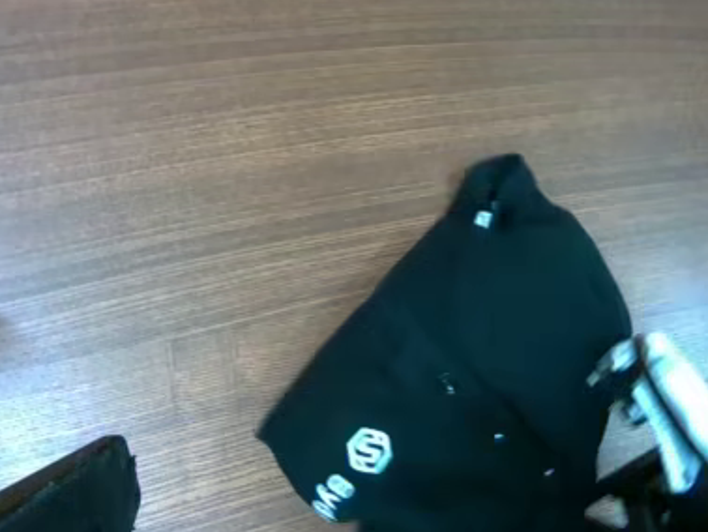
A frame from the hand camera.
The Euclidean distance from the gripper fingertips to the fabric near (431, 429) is 27 cm.
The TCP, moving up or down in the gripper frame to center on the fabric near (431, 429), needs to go 18 cm down.
